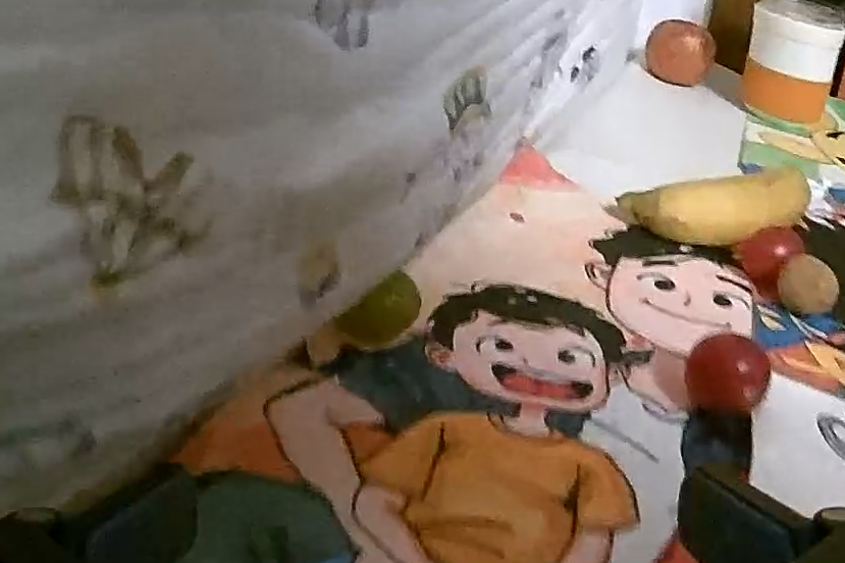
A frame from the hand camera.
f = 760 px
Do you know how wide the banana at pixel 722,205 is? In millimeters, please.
Probably around 35 mm.
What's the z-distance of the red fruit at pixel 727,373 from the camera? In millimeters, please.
Approximately 238 mm.
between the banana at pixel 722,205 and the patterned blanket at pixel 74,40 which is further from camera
The banana is farther.
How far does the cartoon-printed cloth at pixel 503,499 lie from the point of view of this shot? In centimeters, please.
Looks like 20.4 cm.
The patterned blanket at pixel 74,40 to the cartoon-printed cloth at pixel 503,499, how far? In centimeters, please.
Estimated: 16.0 cm.
